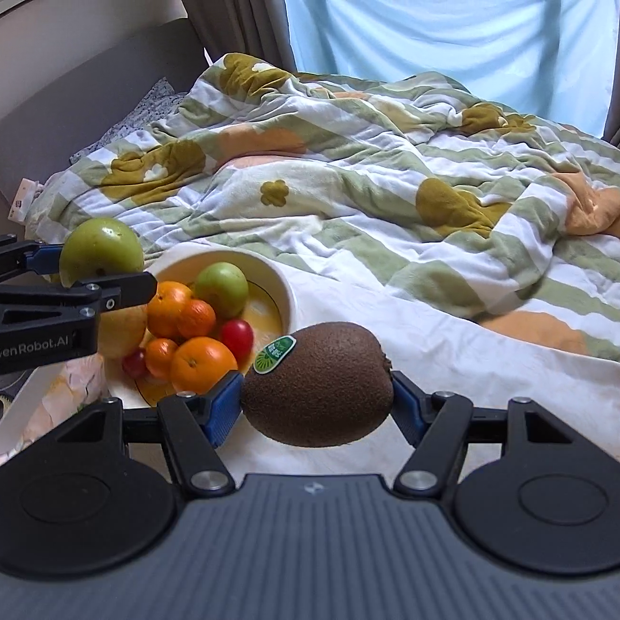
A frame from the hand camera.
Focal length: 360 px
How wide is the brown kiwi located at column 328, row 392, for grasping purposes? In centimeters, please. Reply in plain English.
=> Maybe 5.3 centimetres.
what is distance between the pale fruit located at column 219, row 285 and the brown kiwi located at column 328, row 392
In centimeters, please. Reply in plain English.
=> They're about 21.9 centimetres apart.
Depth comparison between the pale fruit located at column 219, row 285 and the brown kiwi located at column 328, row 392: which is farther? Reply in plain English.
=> The pale fruit, I'd say.
